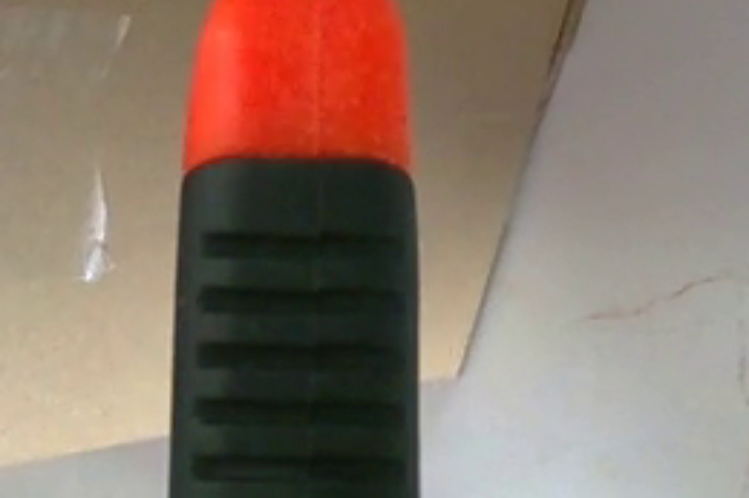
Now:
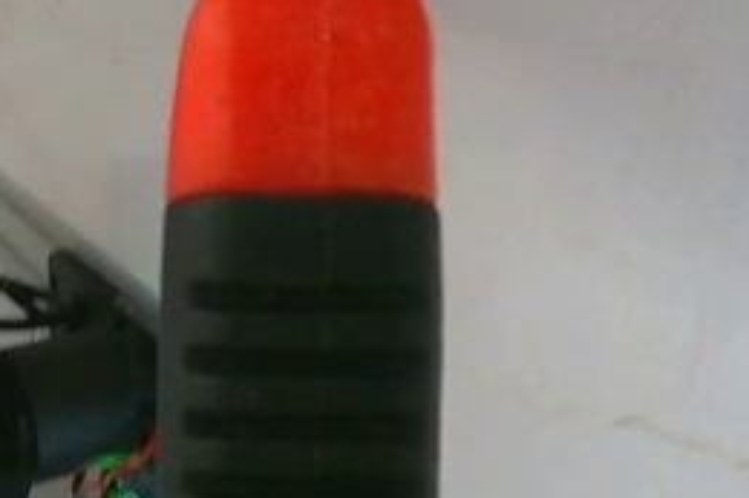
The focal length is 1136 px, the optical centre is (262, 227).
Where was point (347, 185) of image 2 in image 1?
moved
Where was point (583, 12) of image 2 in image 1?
hidden
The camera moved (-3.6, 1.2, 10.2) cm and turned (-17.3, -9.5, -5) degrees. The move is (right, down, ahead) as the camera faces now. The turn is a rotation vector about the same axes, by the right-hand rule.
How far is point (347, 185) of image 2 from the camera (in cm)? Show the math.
Match in image 1: it moved, so can't triangulate
Estimated depth ≈ 6.2 cm
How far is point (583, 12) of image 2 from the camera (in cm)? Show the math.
Match in image 1: hidden, so can't triangulate
Estimated depth ≈ 26.8 cm
